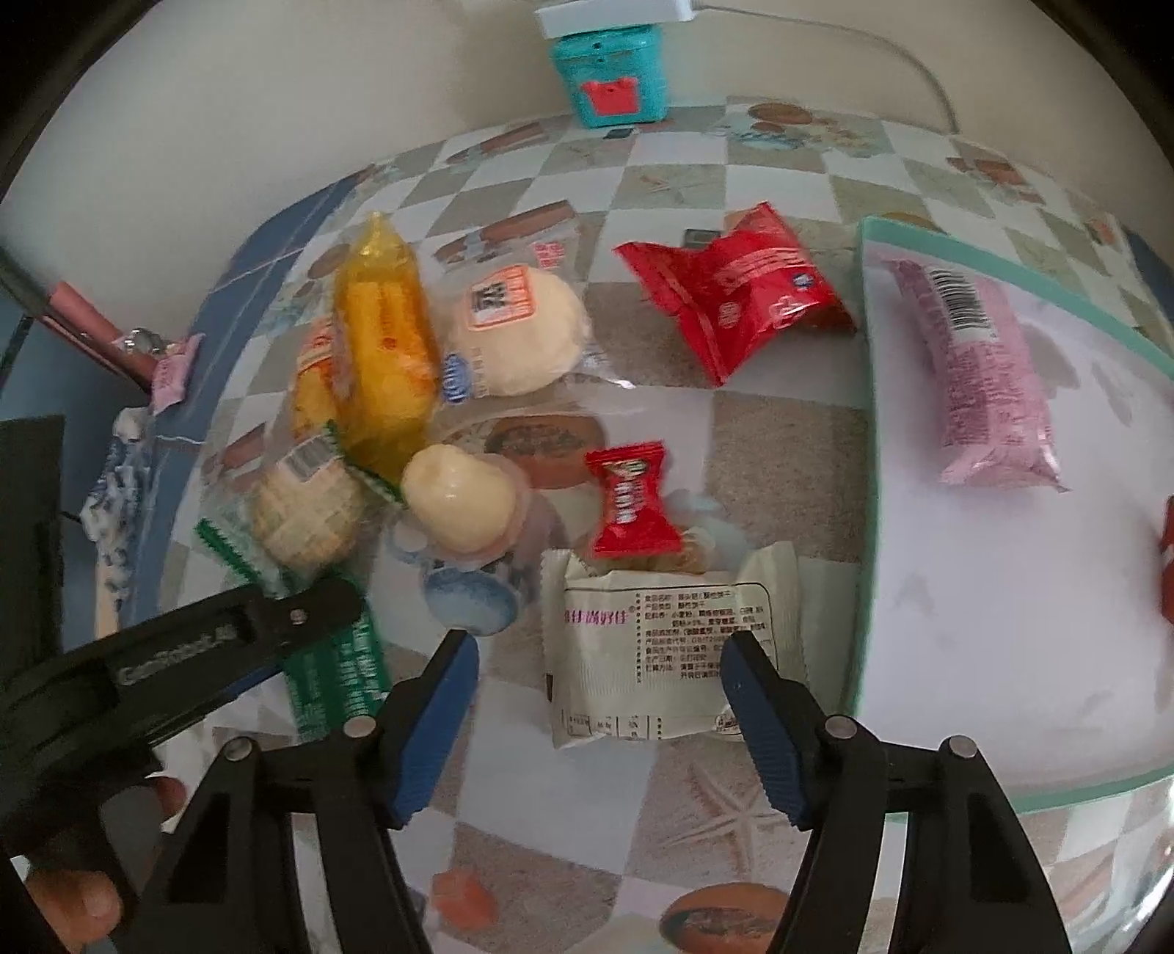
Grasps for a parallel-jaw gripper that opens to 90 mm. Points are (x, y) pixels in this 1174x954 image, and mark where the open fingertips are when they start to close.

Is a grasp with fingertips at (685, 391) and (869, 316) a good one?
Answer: No

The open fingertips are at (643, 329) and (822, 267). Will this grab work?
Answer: Yes

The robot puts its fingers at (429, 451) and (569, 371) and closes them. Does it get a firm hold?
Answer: No

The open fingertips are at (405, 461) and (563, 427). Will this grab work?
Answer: No

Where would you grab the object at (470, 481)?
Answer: [[397, 520], [557, 487]]

